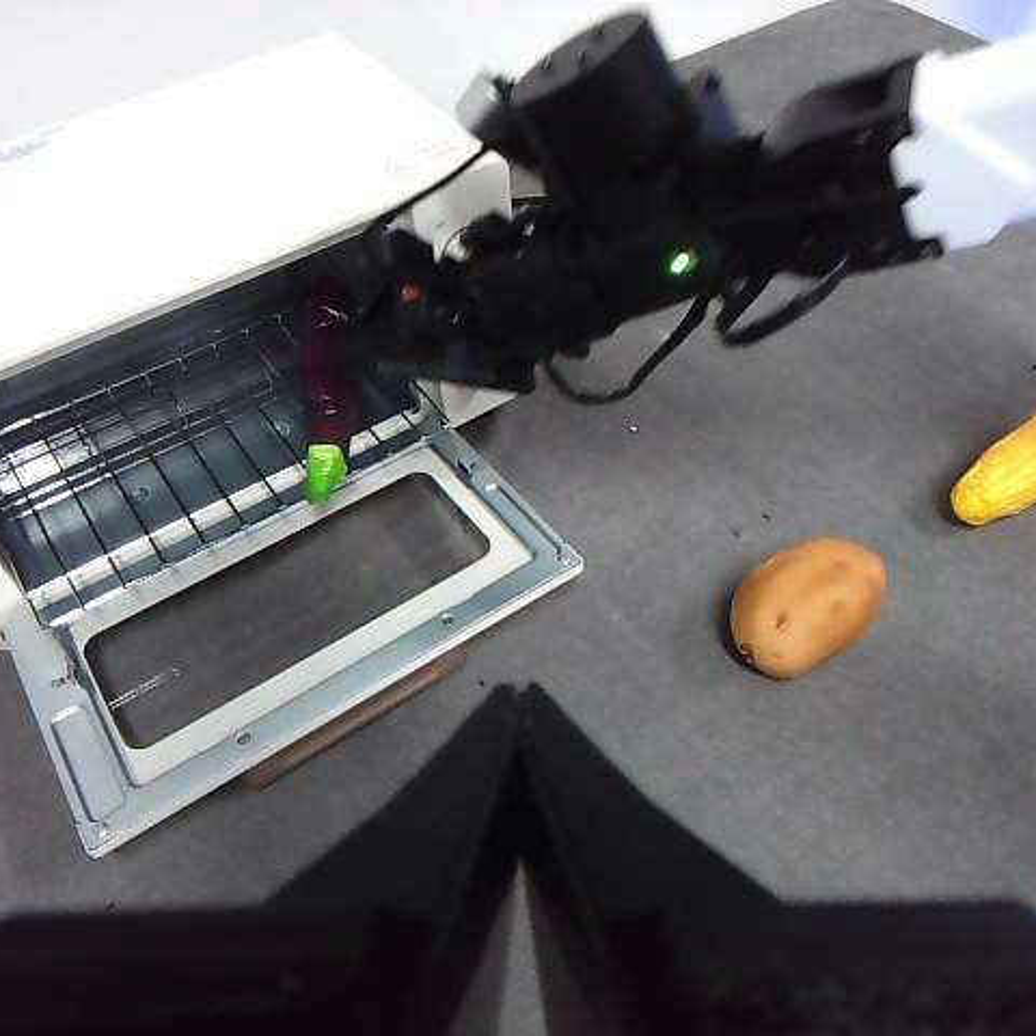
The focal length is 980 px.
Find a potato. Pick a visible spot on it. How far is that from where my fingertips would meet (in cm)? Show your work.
Where the fingertips would meet: pixel (517, 717), depth ~ 13.3 cm
Potato: pixel (810, 598), depth ~ 51.9 cm
Ahead = object depth - fingertip depth = 51.9 - 13.3 = 38.6 cm
Right of the fingertips ~ 15.5 cm
Down from the fingertips ~ 1.5 cm
Total distance = sqrt(ahead**2 + right**2 + down**2) = sqrt(38.6**2 + 15.5**2 + 1.5**2) = 41.6 cm
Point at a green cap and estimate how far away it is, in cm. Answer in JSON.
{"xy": [324, 465], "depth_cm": 53.7}
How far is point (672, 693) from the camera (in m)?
0.55
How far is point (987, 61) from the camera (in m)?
0.33
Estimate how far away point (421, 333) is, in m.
0.50
